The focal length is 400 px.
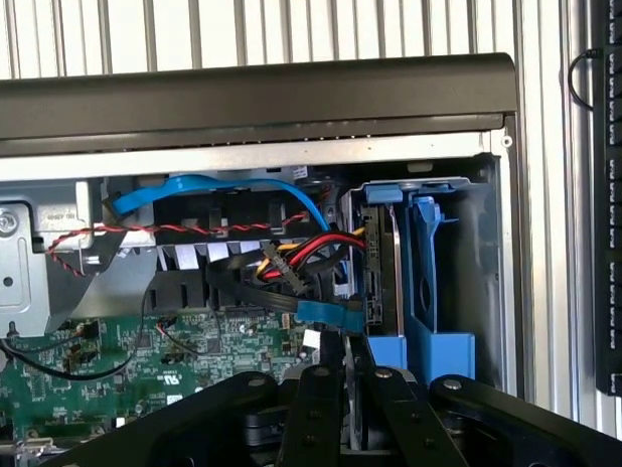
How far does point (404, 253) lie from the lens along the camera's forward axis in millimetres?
233

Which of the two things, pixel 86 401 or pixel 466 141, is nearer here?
pixel 466 141

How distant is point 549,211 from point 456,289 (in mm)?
173

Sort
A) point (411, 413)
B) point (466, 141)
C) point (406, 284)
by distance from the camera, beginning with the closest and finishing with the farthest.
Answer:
point (411, 413)
point (466, 141)
point (406, 284)

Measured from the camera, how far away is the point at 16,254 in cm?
24.7

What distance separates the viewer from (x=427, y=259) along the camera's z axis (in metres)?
0.220

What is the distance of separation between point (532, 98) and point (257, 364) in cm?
33.2

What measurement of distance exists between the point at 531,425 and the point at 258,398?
0.061 m

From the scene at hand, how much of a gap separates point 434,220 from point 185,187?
4.84 inches

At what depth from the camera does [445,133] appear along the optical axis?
17.6 cm

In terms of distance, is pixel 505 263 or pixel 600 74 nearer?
pixel 505 263

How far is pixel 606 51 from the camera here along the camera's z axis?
1.046 ft

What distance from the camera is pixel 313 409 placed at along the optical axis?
0.085 metres

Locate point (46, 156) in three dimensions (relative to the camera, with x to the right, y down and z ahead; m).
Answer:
(-0.118, -0.034, 0.176)

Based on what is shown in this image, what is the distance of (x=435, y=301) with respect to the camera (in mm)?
214

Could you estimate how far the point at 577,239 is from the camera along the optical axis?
0.349m

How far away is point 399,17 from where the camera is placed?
1.132 ft

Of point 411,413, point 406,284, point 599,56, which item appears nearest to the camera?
point 411,413

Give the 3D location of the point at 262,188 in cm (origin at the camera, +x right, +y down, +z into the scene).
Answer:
(-3.0, -2.7, 24.3)

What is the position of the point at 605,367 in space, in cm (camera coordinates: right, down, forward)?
(25.2, 11.5, 33.2)

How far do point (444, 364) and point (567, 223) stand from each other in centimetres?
23.8

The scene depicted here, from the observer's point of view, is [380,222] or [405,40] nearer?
[380,222]

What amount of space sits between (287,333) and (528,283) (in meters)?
0.220
